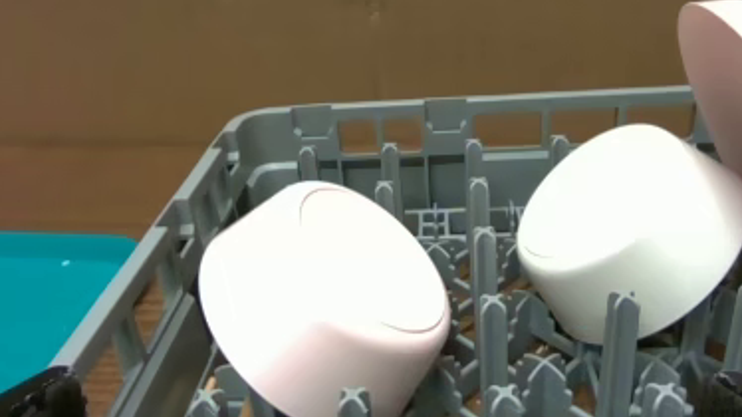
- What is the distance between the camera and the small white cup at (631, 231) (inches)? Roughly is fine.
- 11 in
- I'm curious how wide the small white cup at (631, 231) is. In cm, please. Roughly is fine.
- 10 cm
